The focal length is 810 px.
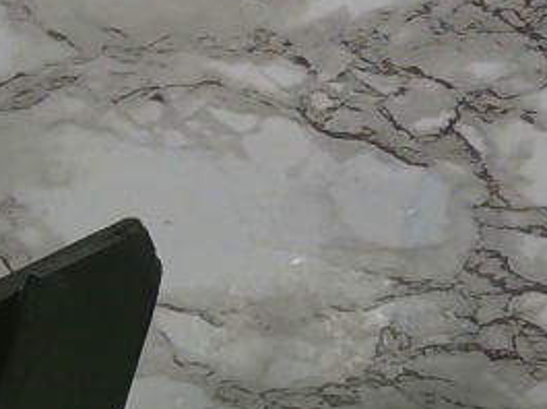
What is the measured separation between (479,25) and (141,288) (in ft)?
0.397

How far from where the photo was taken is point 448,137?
0.697 feet

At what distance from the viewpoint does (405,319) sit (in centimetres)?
20.5

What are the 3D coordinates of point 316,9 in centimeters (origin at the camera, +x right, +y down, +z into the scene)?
(1.2, -5.5, 22.7)

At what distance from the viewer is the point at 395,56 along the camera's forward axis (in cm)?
22.0

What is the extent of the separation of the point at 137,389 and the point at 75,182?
0.057 metres

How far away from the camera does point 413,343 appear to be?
0.204 meters

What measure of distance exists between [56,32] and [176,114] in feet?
0.144

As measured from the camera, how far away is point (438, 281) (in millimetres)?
206

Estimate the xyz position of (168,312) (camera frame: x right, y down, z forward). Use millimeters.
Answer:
(-26, 27, 218)

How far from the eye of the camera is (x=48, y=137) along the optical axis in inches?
9.22

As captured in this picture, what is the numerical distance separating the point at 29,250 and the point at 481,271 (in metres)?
0.118

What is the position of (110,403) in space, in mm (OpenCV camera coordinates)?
(-25, 32, 140)

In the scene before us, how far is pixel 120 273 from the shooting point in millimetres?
143

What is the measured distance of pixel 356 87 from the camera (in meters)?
0.220

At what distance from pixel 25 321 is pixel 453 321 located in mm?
120

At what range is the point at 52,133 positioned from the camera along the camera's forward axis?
0.234m
